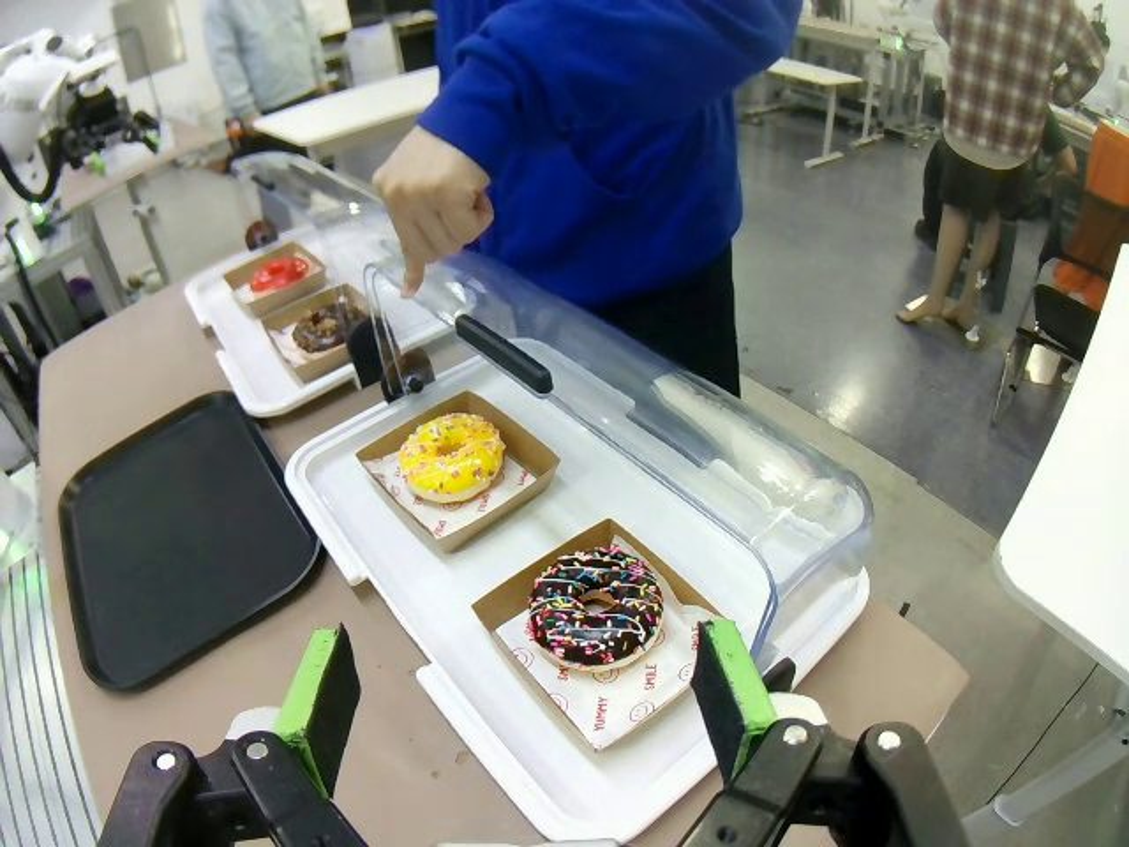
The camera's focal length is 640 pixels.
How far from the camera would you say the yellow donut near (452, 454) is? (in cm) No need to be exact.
~55 centimeters

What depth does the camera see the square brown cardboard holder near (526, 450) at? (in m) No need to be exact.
~0.57 meters

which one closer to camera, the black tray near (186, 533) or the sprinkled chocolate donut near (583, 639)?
the sprinkled chocolate donut

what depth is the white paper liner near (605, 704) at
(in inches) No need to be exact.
~16 inches

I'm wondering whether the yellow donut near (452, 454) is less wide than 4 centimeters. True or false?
false

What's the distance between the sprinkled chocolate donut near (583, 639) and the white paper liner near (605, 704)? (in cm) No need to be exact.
~5 centimeters

